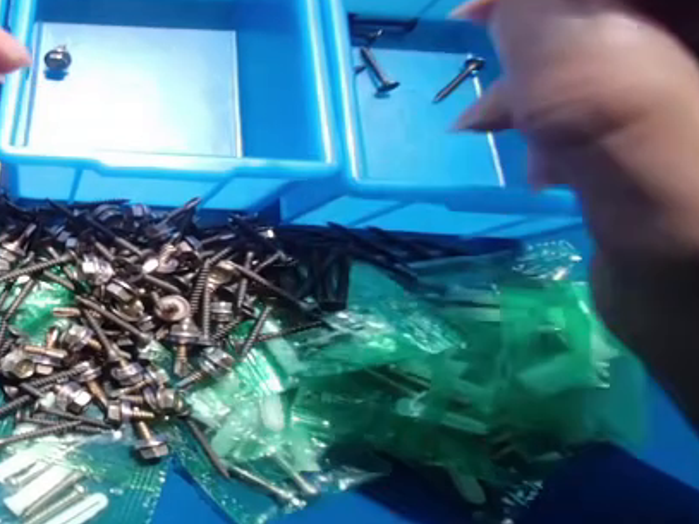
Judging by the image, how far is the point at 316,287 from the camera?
20.0cm

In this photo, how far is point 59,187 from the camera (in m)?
0.174

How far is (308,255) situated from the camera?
210 mm

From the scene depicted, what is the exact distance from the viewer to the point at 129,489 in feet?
0.529

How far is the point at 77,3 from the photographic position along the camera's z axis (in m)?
0.218

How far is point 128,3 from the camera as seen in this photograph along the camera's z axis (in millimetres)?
227

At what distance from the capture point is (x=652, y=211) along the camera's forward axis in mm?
123

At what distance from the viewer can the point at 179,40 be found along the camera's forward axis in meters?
0.224
